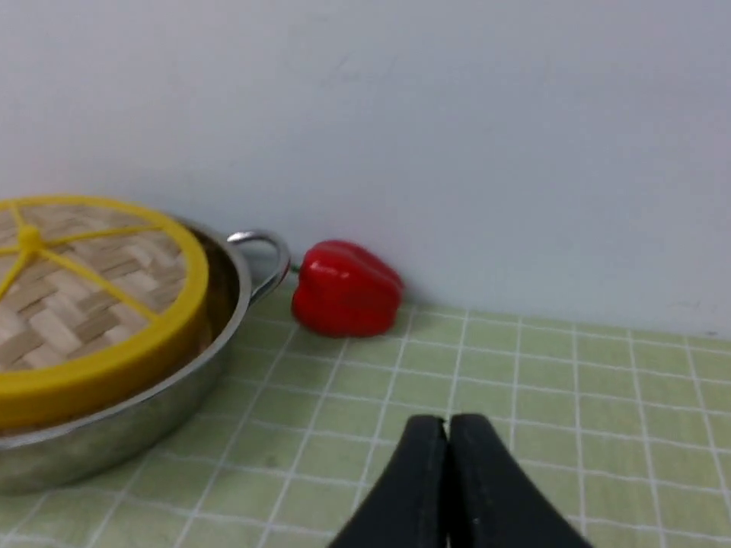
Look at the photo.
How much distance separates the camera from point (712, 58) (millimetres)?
The estimated depth of point (712, 58) from the camera is 455 mm.
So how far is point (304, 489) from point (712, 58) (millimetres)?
Taking depth into account, point (304, 489) and point (712, 58) are 395 mm apart.
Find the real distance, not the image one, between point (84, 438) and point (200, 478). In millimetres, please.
The direct distance between point (84, 438) and point (200, 478) works out to 81 mm.
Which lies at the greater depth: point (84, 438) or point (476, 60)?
As for point (84, 438) and point (476, 60), the farther away is point (476, 60).
